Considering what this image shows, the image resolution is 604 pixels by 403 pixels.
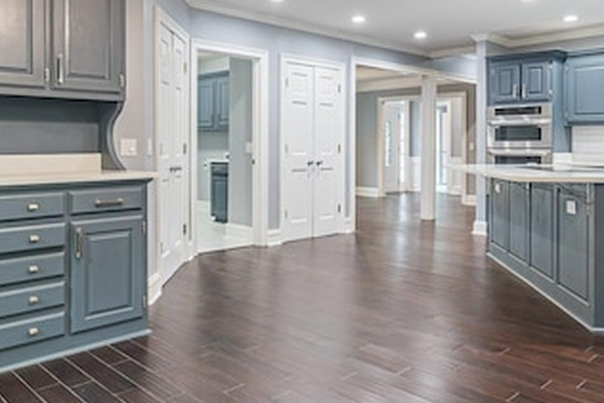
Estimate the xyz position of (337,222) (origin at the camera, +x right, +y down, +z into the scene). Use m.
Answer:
(0.44, 0.22, 6.94)

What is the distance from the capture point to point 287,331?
351 centimetres

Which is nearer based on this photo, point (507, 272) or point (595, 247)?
point (595, 247)

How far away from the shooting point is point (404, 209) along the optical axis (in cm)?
957

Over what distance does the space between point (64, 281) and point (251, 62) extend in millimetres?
3598

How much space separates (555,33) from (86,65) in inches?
227

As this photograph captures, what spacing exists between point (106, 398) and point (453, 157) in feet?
33.3

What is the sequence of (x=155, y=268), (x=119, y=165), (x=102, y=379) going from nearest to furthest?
(x=102, y=379) < (x=119, y=165) < (x=155, y=268)

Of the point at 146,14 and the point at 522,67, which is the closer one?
the point at 146,14

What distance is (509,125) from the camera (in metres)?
6.77

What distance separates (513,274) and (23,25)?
4199 millimetres

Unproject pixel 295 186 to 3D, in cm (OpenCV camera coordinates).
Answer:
(-8, -21, 639)

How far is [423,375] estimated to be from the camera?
114 inches

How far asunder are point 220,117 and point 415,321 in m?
5.11

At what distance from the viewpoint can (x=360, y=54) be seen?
7.00 meters

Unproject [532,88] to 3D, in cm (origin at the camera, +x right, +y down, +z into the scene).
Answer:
(275, -137, 652)

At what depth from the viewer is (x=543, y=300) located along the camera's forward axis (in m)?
4.15

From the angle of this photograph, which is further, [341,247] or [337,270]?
[341,247]

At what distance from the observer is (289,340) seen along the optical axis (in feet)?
11.0

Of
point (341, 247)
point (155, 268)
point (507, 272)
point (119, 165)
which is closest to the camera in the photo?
point (119, 165)

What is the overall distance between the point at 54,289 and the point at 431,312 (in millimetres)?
2371

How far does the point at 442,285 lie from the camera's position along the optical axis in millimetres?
4570

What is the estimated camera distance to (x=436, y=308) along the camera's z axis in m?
3.97
